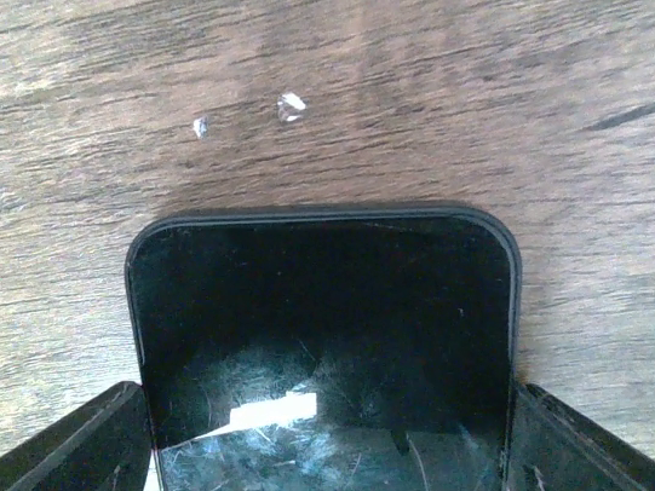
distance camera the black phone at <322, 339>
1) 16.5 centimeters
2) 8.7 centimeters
2

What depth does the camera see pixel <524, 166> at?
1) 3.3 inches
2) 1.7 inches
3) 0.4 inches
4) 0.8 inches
1

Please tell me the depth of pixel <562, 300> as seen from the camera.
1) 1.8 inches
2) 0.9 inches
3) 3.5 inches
3

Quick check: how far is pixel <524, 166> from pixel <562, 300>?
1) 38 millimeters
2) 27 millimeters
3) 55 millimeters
2

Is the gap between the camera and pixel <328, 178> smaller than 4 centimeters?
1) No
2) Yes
1

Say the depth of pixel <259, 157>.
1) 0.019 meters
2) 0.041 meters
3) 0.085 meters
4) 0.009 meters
3

